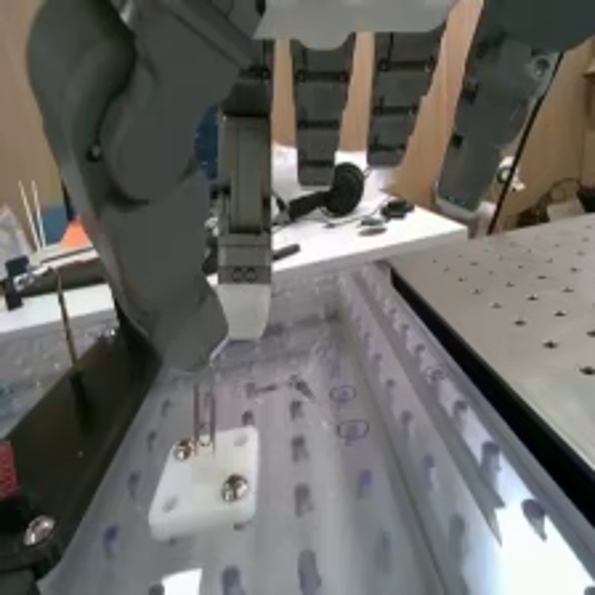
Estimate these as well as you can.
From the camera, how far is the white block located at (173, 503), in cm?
about 13.7 centimetres

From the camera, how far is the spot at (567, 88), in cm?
about 259.9 centimetres

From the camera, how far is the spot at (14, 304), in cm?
about 74.7 centimetres

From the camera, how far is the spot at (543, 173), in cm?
about 271.6 centimetres

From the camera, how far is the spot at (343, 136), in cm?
about 242.9 centimetres

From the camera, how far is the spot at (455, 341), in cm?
about 22.5 centimetres

